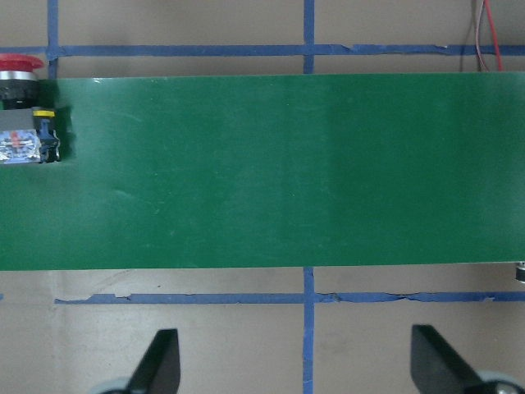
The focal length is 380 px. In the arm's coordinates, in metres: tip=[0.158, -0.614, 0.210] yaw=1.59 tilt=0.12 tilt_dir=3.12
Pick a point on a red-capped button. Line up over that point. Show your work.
Red-capped button: at (11, 61)
Going straight down, the gripper lands at: (279, 270)
Offset right in the picture ≈ -0.205 m
Offset up in the picture ≈ 0.167 m
Picture right, in the arm's axes = (cos(yaw), sin(yaw)) = (cos(1.59), sin(1.59)) = (-0.019, 1.000)
Picture up, in the arm's axes = (-sin(yaw), cos(yaw)) = (-1.000, -0.019)
Move = offset right × picture right + offset up × picture up = -0.205 × (-0.019, 1.000) + 0.167 × (-1.000, -0.019) = (-0.163, -0.208) m
Goal = tip + move = (0.158, -0.614) + (-0.163, -0.208) = (-0.005, -0.822) m
Length of the move = √((-0.163)² + (-0.208)²) = 0.264 m
Lined up before the move (within 0.02 m)? 0.264 ≥ 0.02, so no
